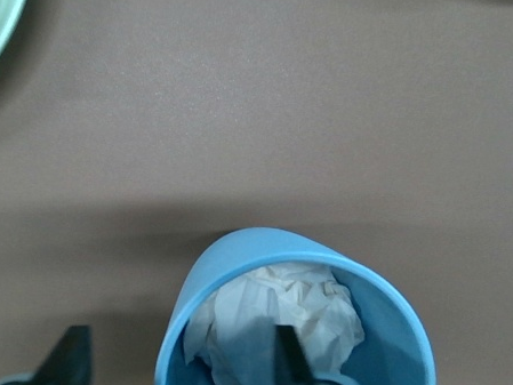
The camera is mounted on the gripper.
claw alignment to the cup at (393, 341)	7.1 cm right, 1.0 cm up
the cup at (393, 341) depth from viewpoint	14.5 cm
